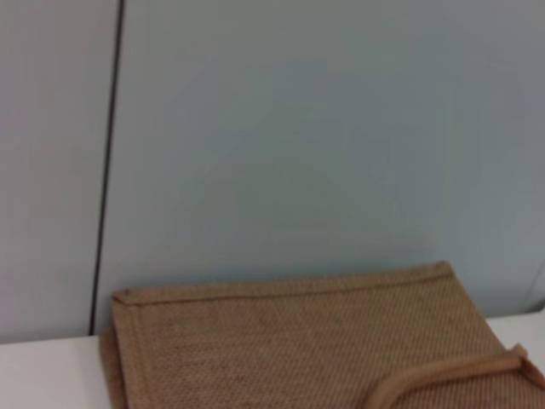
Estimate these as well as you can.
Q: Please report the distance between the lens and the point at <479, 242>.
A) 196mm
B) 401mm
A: B)
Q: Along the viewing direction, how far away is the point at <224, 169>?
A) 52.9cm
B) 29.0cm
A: B)
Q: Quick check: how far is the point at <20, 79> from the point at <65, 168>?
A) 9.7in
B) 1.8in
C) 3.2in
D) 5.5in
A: B)
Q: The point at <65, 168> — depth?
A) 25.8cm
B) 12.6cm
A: A)
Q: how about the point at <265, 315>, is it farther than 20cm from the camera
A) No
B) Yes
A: B)
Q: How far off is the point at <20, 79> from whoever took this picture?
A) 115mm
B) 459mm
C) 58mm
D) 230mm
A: D)
